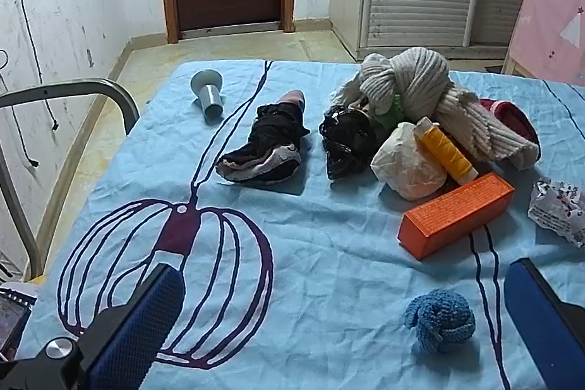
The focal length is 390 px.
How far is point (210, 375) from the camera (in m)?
0.17
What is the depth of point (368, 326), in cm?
19.7
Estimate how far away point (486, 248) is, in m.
0.24
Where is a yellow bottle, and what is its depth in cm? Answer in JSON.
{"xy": [447, 150], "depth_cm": 26.9}
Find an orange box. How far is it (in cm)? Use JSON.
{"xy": [457, 215], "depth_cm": 23.7}
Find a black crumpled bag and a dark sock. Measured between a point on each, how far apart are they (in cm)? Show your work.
Black crumpled bag: pixel (349, 139), depth ≈ 29.0 cm
Dark sock: pixel (266, 148), depth ≈ 27.8 cm
Offset across the image ≈ 6.1 cm
Depth offset = 29.0 - 27.8 = 1.2 cm
Distance = √(offset across the image² + depth offset²) = √(6.1² + 1.2²) = 6.2 cm
